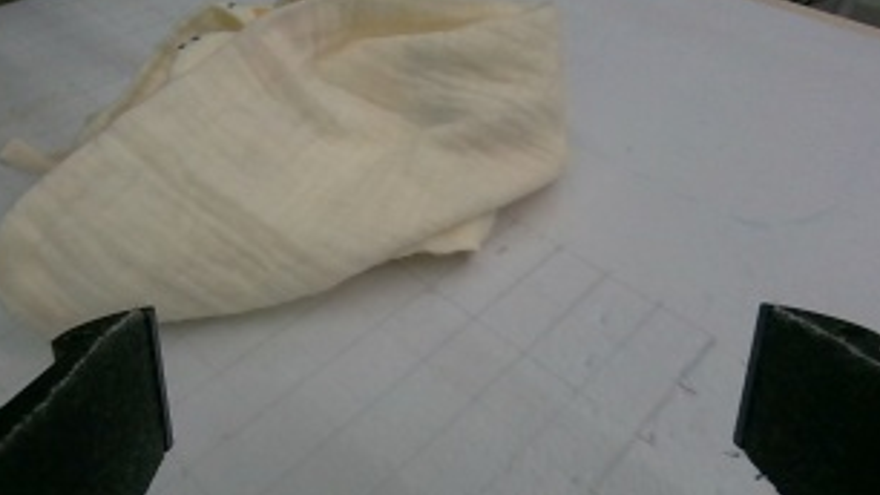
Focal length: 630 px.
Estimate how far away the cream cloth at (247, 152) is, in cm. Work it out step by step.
Real span ≈ 18.4 cm
Opposite edges: (4, 219), (558, 67)
Span in the image = √((558 - 4)² + (219 - 67)²) = 574 px
Distance = focal length · real span / span in the image = 630 · 18.4 / 574 = 20.2 cm
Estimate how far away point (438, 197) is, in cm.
20.8
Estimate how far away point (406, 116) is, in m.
0.217
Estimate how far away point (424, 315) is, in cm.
20.1
